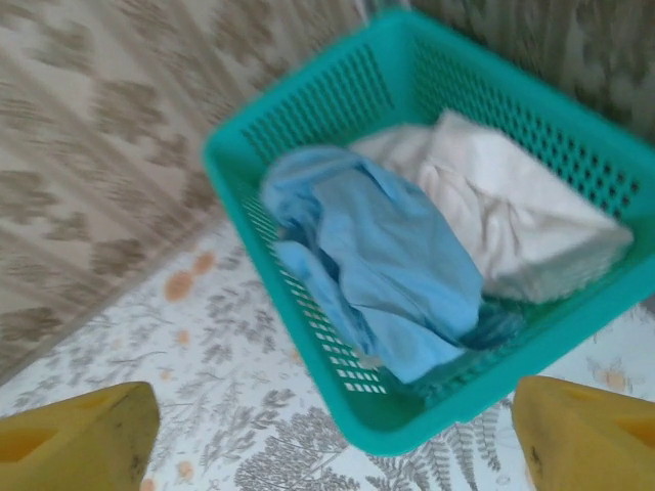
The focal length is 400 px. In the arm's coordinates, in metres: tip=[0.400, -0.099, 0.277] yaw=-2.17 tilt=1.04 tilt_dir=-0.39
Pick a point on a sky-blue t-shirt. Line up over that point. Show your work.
Sky-blue t-shirt: pixel (379, 256)
Going straight down, the gripper lands at: (450, 461)
Offset right in the image ≈ -0.015 m
Offset up in the image ≈ 0.117 m
Image right, in the arm's axes = (cos(yaw), sin(yaw)) = (cos(-2.17), sin(-2.17)) = (-0.564, -0.826)
Image up, in the arm's axes = (-sin(yaw), cos(yaw)) = (0.826, -0.564)
Move = offset right · image right + offset up · image up = -0.015 · (-0.564, -0.826) + 0.117 · (0.826, -0.564) = (0.105, -0.054) m
Target = tip + move = (0.400, -0.099) + (0.105, -0.054) = (0.505, -0.153) m
Distance to move = √(0.105² + (-0.054)²) = 0.118 m
Lined up before moving (within 0.02 m)? 0.118 ≥ 0.02, so no
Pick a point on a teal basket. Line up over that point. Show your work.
Teal basket: pixel (307, 113)
Going straight down, the gripper lands at: (450, 461)
Offset right in the image ≈ -0.086 m
Offset up in the image ≈ 0.336 m
Image right, in the arm's axes = (cos(yaw), sin(yaw)) = (cos(-2.17), sin(-2.17)) = (-0.564, -0.826)
Image up, in the arm's axes = (-sin(yaw), cos(yaw)) = (0.826, -0.564)
Move = offset right · image right + offset up · image up = -0.086 · (-0.564, -0.826) + 0.336 · (0.826, -0.564) = (0.326, -0.118) m
Target = tip + move = (0.400, -0.099) + (0.326, -0.118) = (0.726, -0.217) m
Distance to move = √(0.326² + (-0.118)²) = 0.347 m
Lined up before moving (within 0.02 m)? 0.347 ≥ 0.02, so no
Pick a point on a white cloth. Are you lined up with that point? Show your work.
White cloth: pixel (512, 215)
Going straight down, the gripper lands at: (450, 461)
Offset right in the image ≈ 0.085 m
Offset up in the image ≈ 0.175 m
Image right, in the arm's axes = (cos(yaw), sin(yaw)) = (cos(-2.17), sin(-2.17)) = (-0.564, -0.826)
Image up, in the arm's axes = (-sin(yaw), cos(yaw)) = (0.826, -0.564)
Move = offset right · image right + offset up · image up = 0.085 · (-0.564, -0.826) + 0.175 · (0.826, -0.564) = (0.097, -0.169) m
Target = tip + move = (0.400, -0.099) + (0.097, -0.169) = (0.497, -0.268) m
Distance to move = √(0.097² + (-0.169)²) = 0.195 m
Lined up (within 0.02 m)? 0.195 ≥ 0.02, so no
